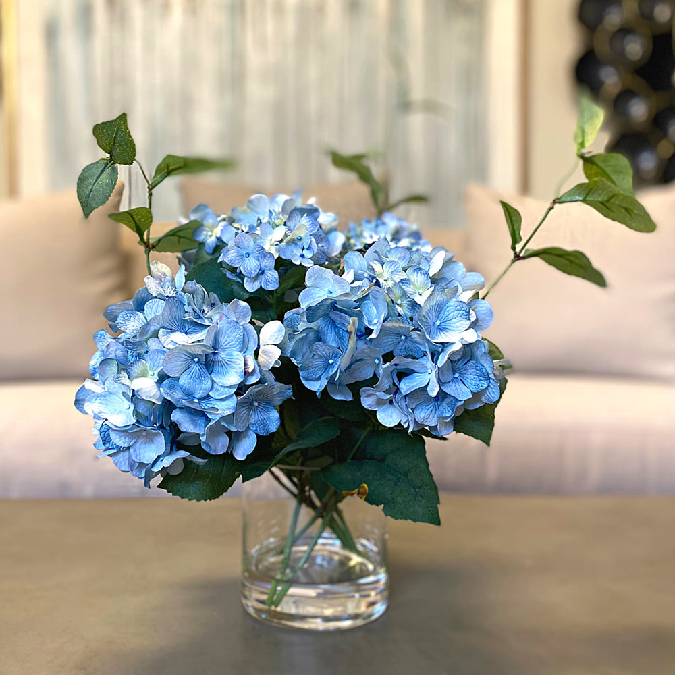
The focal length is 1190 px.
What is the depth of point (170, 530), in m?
1.309
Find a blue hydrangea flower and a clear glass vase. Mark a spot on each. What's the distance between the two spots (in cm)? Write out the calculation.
Blue hydrangea flower: pixel (178, 378), depth ≈ 88.9 cm
Clear glass vase: pixel (312, 553), depth ≈ 107.7 cm
Offset in the image plane ≈ 19.0 cm
Depth offset = 107.7 - 88.9 = 18.8 cm
Straight-line distance = √(offset in the image plane² + depth offset²) = √(19.0² + 18.8²) = 26.7 cm
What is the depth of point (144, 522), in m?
1.336
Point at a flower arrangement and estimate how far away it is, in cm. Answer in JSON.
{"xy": [306, 339], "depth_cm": 92.3}
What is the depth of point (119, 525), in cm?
132.5
